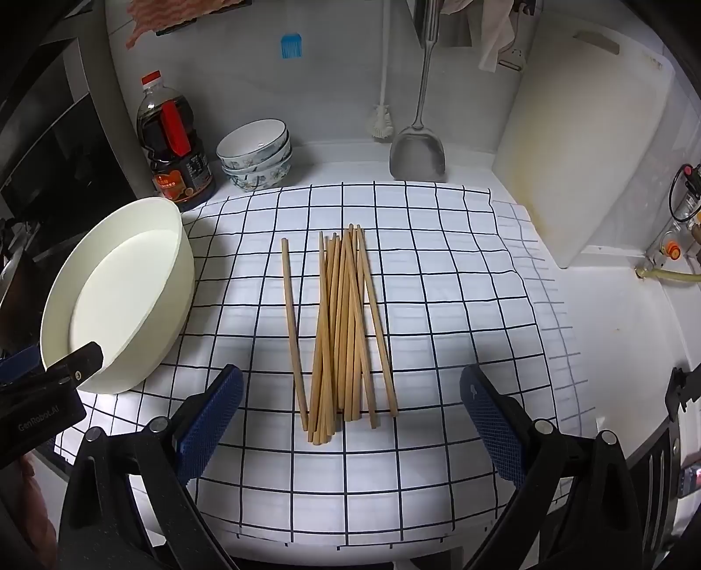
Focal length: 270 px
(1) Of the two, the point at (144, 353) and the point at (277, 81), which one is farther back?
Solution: The point at (277, 81)
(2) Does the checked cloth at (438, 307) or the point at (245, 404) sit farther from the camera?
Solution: The checked cloth at (438, 307)
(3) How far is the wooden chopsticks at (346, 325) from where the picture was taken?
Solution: About 283 mm
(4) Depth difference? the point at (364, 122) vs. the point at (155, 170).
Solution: About 87 mm
